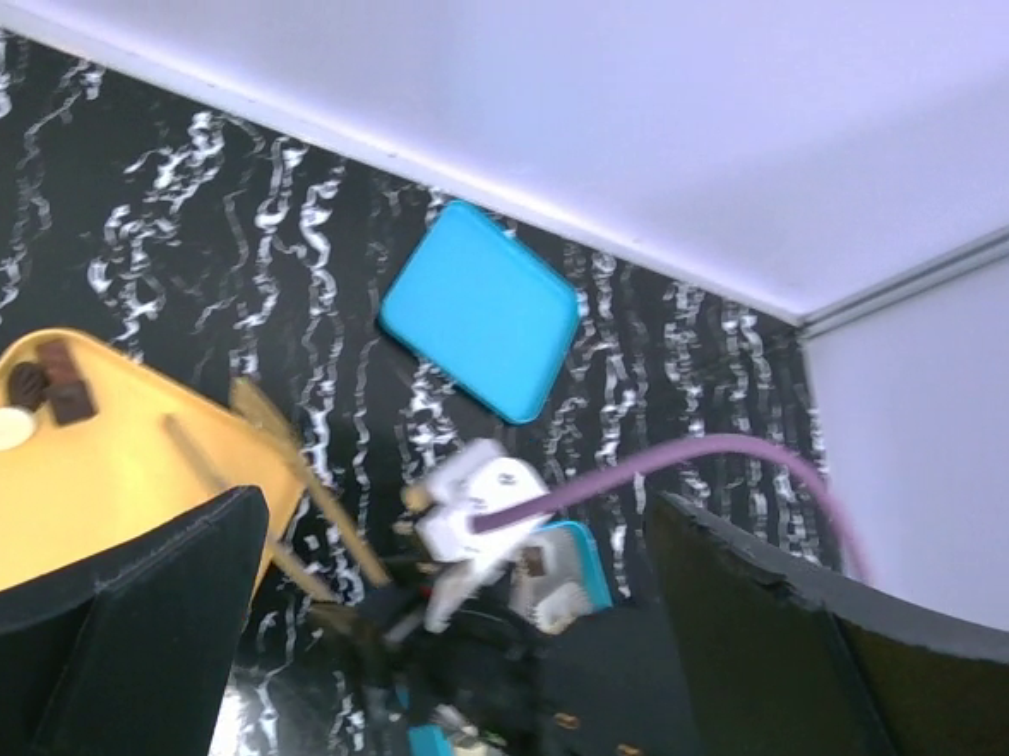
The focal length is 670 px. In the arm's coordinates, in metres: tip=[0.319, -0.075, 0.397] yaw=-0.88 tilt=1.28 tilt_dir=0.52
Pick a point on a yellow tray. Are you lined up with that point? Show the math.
Yellow tray: pixel (5, 518)
Spot straight below the gripper: (181, 615)
Error right in the picture ≈ -0.116 m
Error up in the picture ≈ 0.053 m
Picture right, in the arm's axes = (cos(yaw), sin(yaw)) = (cos(-0.88), sin(-0.88)) = (0.637, -0.771)
Picture up, in the arm's axes = (-sin(yaw), cos(yaw)) = (0.771, 0.637)
Move = error right × picture right + error up × picture up = -0.116 × (0.637, -0.771) + 0.053 × (0.771, 0.637) = (-0.033, 0.123) m
New position = tip + move = (0.319, -0.075) + (-0.033, 0.123) = (0.286, 0.048) m
Length of the move = √((-0.033)² + 0.123²) = 0.127 m
Lined up (within 0.02 m)? 0.127 ≥ 0.02, so no
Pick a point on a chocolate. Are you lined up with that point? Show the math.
Chocolate: pixel (28, 381)
Spot straight below the gripper: (181, 615)
Error right in the picture ≈ -0.122 m
Error up in the picture ≈ 0.143 m
Picture right, in the arm's axes = (cos(yaw), sin(yaw)) = (cos(-0.88), sin(-0.88)) = (0.637, -0.771)
Picture up, in the arm's axes = (-sin(yaw), cos(yaw)) = (0.771, 0.637)
Move = error right × picture right + error up × picture up = -0.122 × (0.637, -0.771) + 0.143 × (0.771, 0.637) = (0.033, 0.185) m
New position = tip + move = (0.319, -0.075) + (0.033, 0.185) = (0.352, 0.110) m
Length of the move = √(0.033² + 0.185²) = 0.188 m
Lined up (within 0.02 m)? 0.188 ≥ 0.02, so no
